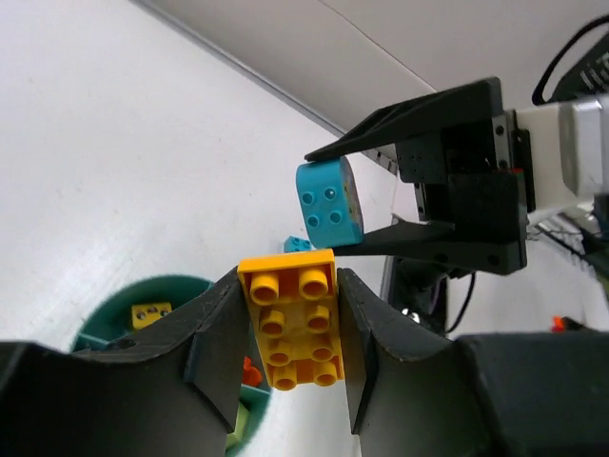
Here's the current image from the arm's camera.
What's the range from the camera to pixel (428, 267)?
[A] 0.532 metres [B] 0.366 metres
[A] 0.532 metres
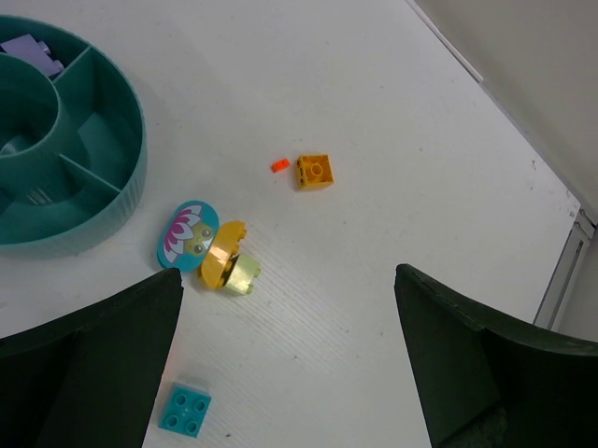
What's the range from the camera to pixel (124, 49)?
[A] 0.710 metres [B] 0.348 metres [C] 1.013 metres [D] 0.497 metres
[B] 0.348 metres
